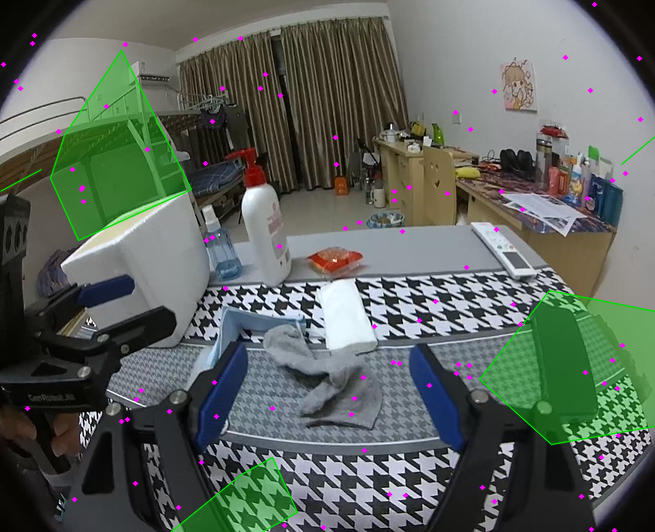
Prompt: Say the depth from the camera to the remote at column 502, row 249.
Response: 34.2 cm

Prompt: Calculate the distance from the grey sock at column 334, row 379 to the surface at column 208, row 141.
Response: 423.9 cm

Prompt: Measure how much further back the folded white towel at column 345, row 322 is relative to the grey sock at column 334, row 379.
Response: 9.6 cm

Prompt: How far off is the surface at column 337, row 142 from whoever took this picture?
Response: 327.6 cm

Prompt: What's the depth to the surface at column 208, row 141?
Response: 322.3 cm

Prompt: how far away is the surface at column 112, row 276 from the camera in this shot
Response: 21.0 cm

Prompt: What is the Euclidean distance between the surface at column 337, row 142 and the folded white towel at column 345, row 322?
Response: 363.2 cm

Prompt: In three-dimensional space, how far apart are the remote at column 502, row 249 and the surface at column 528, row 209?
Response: 35.2 cm

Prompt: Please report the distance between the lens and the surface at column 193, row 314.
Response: 33.0 cm

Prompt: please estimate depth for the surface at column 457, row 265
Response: 35.2 cm

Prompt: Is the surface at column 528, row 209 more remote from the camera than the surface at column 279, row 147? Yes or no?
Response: no

